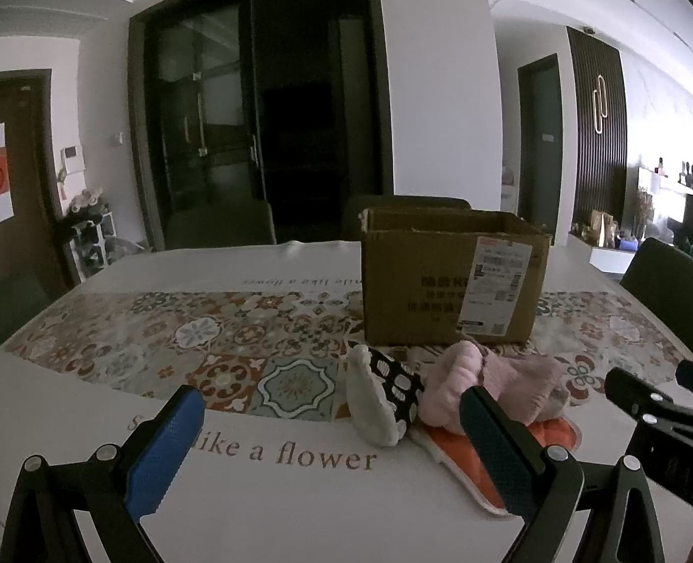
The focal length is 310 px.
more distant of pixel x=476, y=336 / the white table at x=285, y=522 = pixel x=476, y=336
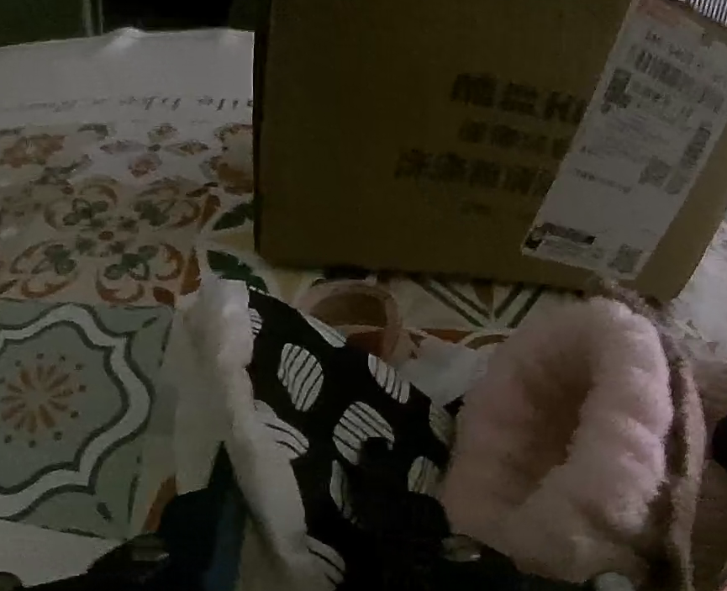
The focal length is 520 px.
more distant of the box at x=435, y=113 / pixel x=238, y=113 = pixel x=238, y=113
